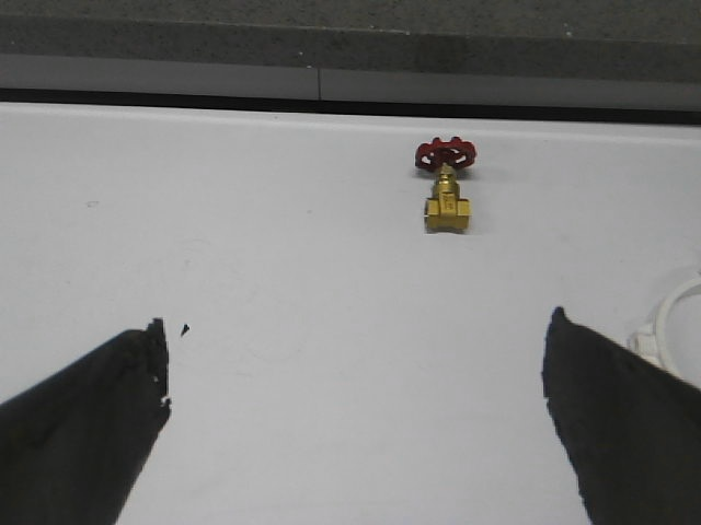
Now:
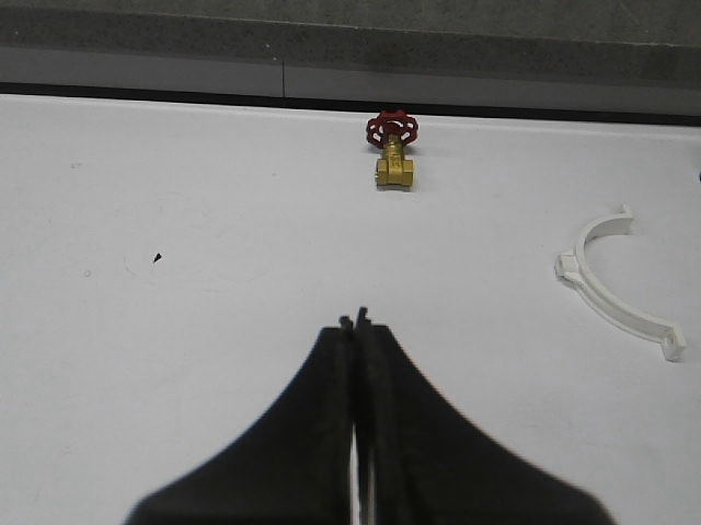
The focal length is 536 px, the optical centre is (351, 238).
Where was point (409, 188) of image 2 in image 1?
[463, 231]
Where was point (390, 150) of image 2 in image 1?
[443, 186]
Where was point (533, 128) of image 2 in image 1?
[614, 138]
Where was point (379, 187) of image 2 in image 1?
[429, 229]
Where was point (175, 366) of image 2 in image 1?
[208, 479]
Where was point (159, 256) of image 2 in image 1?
[186, 328]
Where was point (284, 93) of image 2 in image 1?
[319, 97]
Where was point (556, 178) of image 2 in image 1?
[639, 214]
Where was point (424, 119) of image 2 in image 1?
[482, 126]
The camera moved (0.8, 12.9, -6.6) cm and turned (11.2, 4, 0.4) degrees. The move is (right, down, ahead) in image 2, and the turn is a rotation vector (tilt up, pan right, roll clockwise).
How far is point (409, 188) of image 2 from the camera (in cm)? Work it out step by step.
Same point in image 1: (463, 231)
Lens distortion: small
Without the rotation = (463, 231) rotated by (-11.2, -4, -0.4) degrees = (426, 336)
Shift in y = 336 - 188 = 148 px
Pixels from centre = 336 - 238 = 98 px
Depth = (focal length * move down - pixels from centre * move ahead) / shift = (536 * 12.9 - 98 * (-6.6)) / 148 = (6914.4 - (-646.8)) / 148 = 7561.2 / 148 = 51.1 cm
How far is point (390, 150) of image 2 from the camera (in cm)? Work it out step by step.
Same point in image 1: (443, 186)
Lens distortion: small
Without the rotation = (443, 186) rotated by (-11.2, -4, -0.4) degrees = (405, 291)
Shift in y = 291 - 150 = 141 px
Pixels from centre = 291 - 238 = 53 px
Depth = (focal length * move down - pixels from centre * move ahead) / shift = (536 * 12.9 - 53 * (-6.6)) / 141 = (6914.4 - (-349.8)) / 141 = 7264.2 / 141 = 51.5 cm
